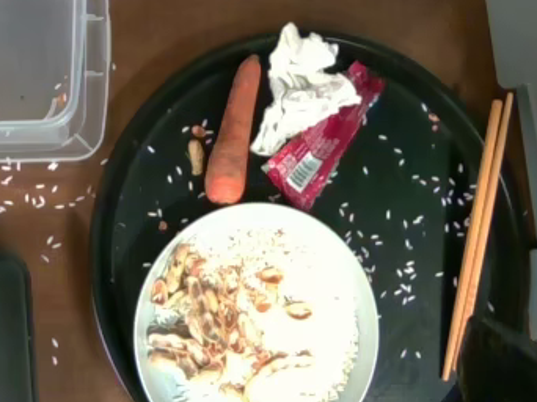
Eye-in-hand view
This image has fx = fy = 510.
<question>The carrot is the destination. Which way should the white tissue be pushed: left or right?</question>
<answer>left</answer>
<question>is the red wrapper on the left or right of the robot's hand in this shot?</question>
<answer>right</answer>
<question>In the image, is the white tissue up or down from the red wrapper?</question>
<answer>up</answer>
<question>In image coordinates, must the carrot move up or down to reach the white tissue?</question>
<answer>up</answer>
